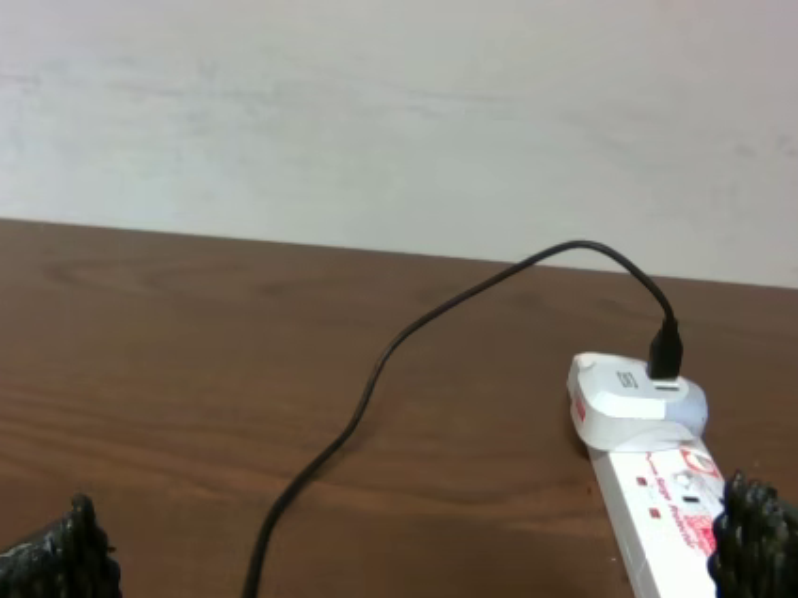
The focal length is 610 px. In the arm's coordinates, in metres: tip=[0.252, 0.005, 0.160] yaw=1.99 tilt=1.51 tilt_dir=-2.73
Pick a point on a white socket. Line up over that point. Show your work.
White socket: pixel (659, 536)
Going straight down, the gripper lands: below the image
Offset right in the image: about 0.128 m
Offset up in the image: about 0.137 m
Image right, in the arm's axes = (cos(yaw), sin(yaw)) = (cos(1.99), sin(1.99)) = (-0.407, 0.913)
Image up, in the arm's axes = (-sin(yaw), cos(yaw)) = (-0.913, -0.407)
Move = offset right * image right + offset up * image up = 0.128 * (-0.407, 0.913) + 0.137 * (-0.913, -0.407) = (-0.177, 0.061) m
Goal = tip + move = (0.252, 0.005) + (-0.177, 0.061) = (0.075, 0.066) m
Length of the move = sqrt((-0.177)^2 + 0.061^2) = 0.187 m
Lined up to begin with (within 0.02 m)? 0.187 >= 0.02, so no
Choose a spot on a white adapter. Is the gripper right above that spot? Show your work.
White adapter: pixel (629, 399)
Going straight down, the gripper lands: below the image
Offset right in the image: about 0.128 m
Offset up in the image: about 0.206 m
Image right, in the arm's axes = (cos(yaw), sin(yaw)) = (cos(1.99), sin(1.99)) = (-0.407, 0.913)
Image up, in the arm's axes = (-sin(yaw), cos(yaw)) = (-0.913, -0.407)
Move = offset right * image right + offset up * image up = 0.128 * (-0.407, 0.913) + 0.206 * (-0.913, -0.407) = (-0.240, 0.033) m
Goal = tip + move = (0.252, 0.005) + (-0.240, 0.033) = (0.012, 0.038) m
Length of the move = sqrt((-0.240)^2 + 0.033^2) = 0.242 m
Lined up (within 0.02 m)? 0.242 >= 0.02, so no
